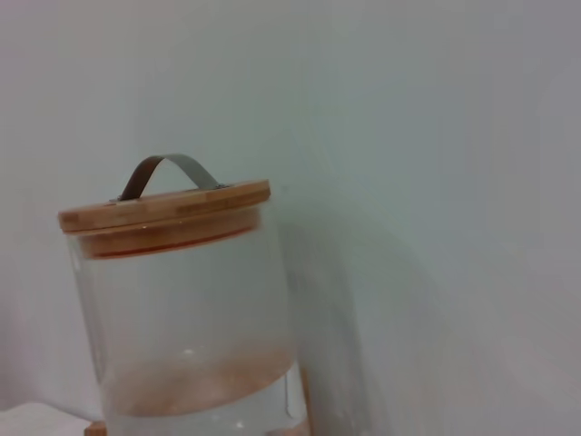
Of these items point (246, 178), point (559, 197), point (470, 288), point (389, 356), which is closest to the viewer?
point (559, 197)

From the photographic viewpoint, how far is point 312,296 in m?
0.50

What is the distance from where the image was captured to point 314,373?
52.2cm

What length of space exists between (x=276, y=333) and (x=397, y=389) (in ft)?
0.42

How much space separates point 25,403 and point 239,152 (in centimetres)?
72.2

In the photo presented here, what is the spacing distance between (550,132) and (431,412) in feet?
0.78

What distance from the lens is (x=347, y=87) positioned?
1.424 feet

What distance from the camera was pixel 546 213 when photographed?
36.0 cm

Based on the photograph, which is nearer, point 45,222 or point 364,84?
point 364,84

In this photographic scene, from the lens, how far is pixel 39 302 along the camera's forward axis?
0.87 m

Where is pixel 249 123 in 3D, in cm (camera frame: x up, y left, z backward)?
(9.0, 4.4, -50.7)

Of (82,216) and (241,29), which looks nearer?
(82,216)

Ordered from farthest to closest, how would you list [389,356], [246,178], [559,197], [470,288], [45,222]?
[45,222] → [246,178] → [389,356] → [470,288] → [559,197]

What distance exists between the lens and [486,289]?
1.300 feet

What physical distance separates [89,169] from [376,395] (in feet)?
1.47

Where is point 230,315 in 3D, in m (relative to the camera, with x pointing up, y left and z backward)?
(-0.066, 0.047, -0.384)

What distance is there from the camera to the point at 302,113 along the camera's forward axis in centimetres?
46.6

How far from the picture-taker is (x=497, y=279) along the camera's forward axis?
39.0 cm

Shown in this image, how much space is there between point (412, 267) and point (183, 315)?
17.8cm

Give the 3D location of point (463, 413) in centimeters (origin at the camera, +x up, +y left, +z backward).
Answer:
(-14.9, -12.9, -42.9)

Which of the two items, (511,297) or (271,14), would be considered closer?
(511,297)

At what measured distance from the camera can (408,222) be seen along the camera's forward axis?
0.42 m

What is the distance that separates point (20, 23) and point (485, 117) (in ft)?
2.07
